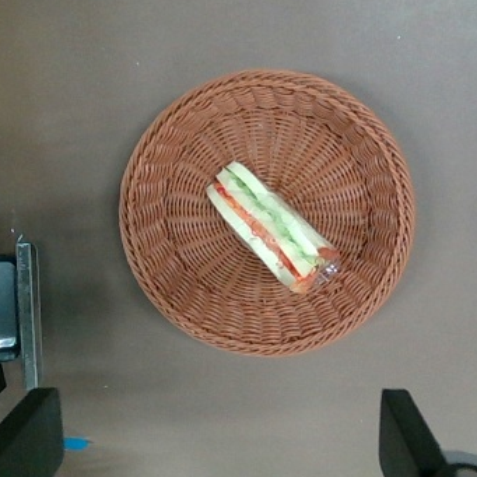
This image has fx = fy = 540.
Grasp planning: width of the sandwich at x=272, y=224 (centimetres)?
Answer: Approximately 5.2cm
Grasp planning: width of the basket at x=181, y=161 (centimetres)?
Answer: Approximately 29.4cm
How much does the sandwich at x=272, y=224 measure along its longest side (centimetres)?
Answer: Approximately 15.1cm
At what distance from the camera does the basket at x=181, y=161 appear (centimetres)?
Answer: Approximately 56.9cm
